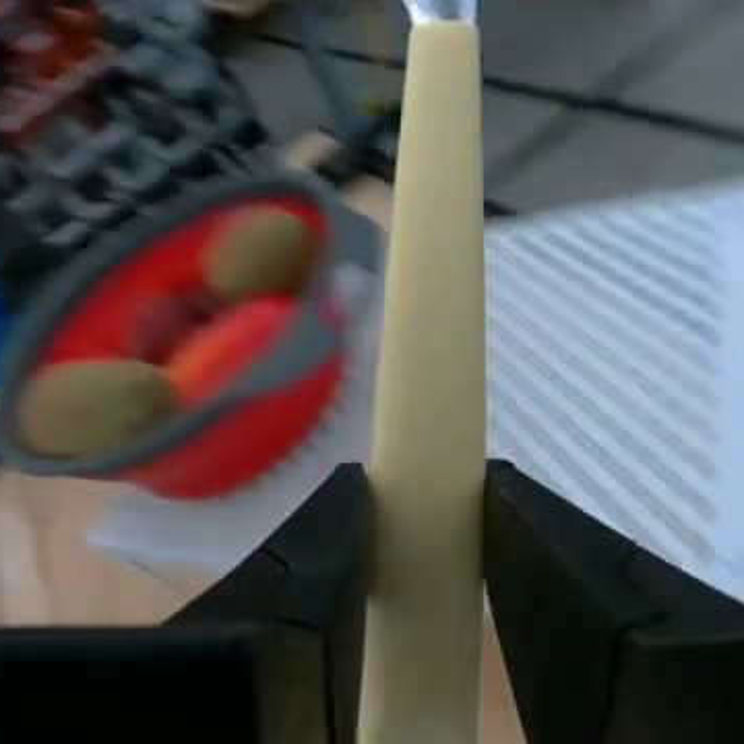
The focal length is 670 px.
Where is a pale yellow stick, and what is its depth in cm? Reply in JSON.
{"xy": [426, 457], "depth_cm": 10.0}
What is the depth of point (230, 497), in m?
0.330
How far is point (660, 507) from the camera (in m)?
0.234
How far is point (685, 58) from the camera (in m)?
2.259
